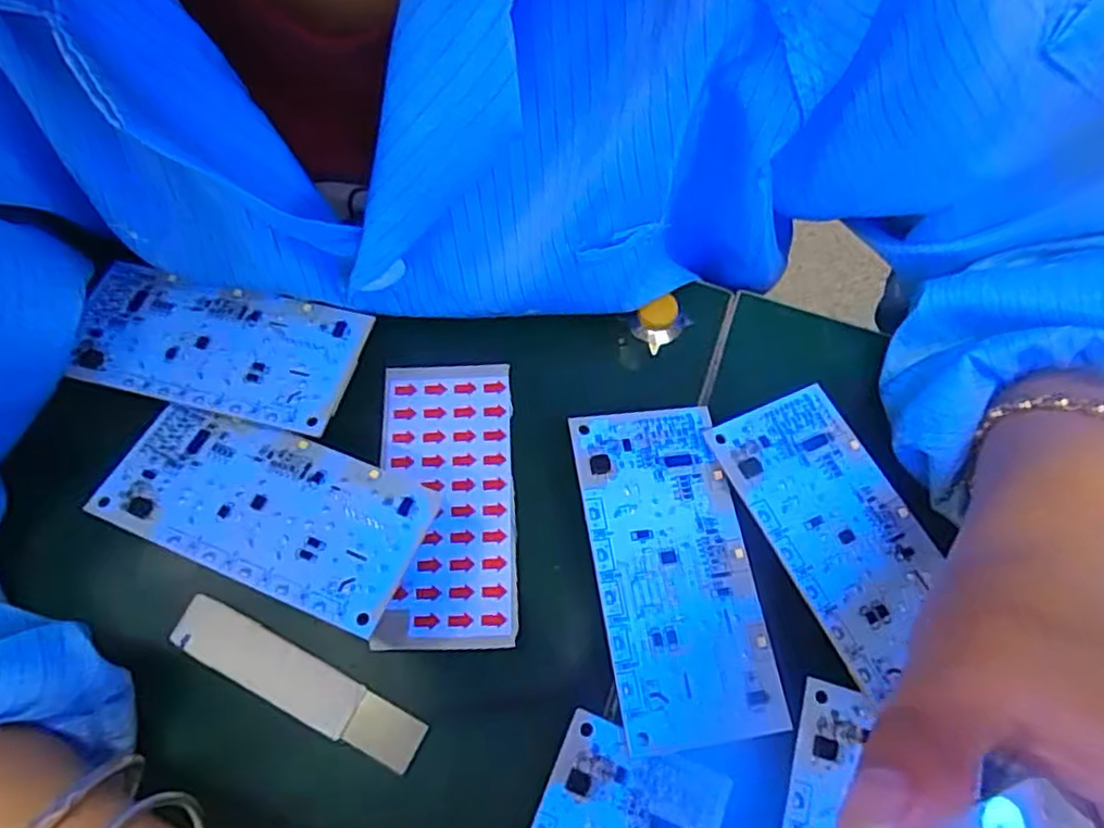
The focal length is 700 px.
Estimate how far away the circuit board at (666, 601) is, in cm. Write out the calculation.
Edges: (651, 410), (713, 746)
Actual span ~ 11.9 cm
Apparent span = sqrt((713 - 651)**2 + (746 - 410)**2) = 342 px
Distance = focal length * actual span / apparent span = 700 * 11.9 / 342 = 24.4 cm
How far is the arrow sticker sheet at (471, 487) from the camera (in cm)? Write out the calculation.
Edges: (444, 366), (444, 650)
Actual span ~ 10.9 cm
Apparent span = 650 - 366 = 284 px
Distance = focal length * actual span / apparent span = 700 * 10.9 / 284 = 26.9 cm
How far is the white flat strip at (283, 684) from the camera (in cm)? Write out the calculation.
Edges: (182, 614), (417, 754)
Actual span ~ 9.6 cm
Apparent span = sqrt((417 - 182)**2 + (754 - 614)**2) = 274 px
Distance = focal length * actual span / apparent span = 700 * 9.6 / 274 = 24.5 cm
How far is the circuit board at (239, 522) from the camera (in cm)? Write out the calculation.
Edges: (135, 445), (407, 569)
Actual span ~ 10.6 cm
Apparent span = sqrt((407 - 135)**2 + (569 - 445)**2) = 299 px
Distance = focal length * actual span / apparent span = 700 * 10.6 / 299 = 24.8 cm
